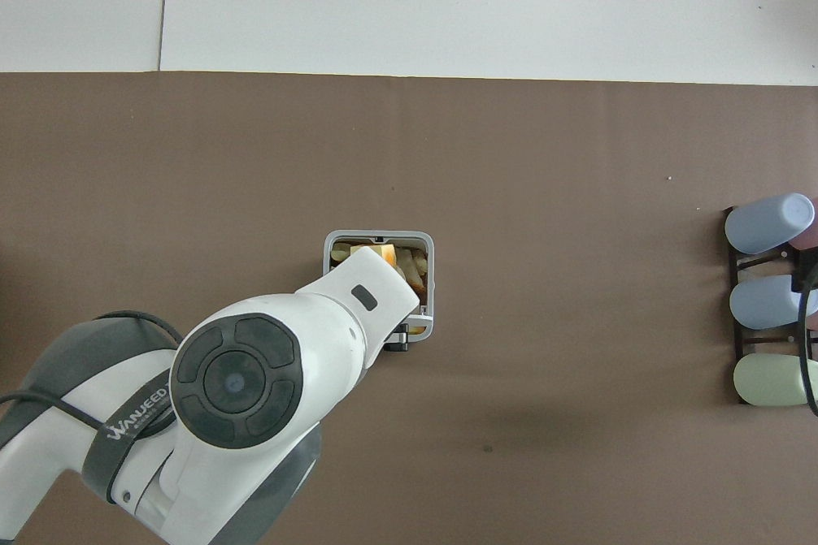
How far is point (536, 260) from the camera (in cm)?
89.2
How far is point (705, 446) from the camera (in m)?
0.854
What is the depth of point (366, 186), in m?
0.902
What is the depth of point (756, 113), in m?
0.929
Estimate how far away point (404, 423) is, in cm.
85.3
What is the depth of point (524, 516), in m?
0.842
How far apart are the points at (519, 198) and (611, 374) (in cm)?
31.1
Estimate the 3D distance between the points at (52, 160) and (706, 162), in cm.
106.5
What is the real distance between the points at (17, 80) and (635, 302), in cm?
107.6
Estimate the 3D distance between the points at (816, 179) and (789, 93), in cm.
15.1
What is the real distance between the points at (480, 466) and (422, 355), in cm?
19.0
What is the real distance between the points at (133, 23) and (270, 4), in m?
0.231
